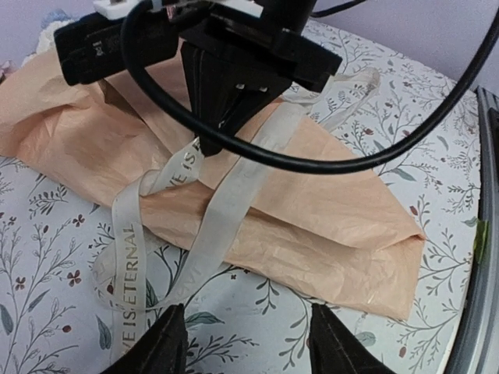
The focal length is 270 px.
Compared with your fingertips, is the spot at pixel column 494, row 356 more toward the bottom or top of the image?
bottom

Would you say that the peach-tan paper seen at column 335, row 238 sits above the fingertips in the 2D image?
yes

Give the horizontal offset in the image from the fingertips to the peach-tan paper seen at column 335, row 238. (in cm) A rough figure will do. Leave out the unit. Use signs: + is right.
+5

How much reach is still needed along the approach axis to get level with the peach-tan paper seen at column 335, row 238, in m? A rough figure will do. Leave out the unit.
0.06

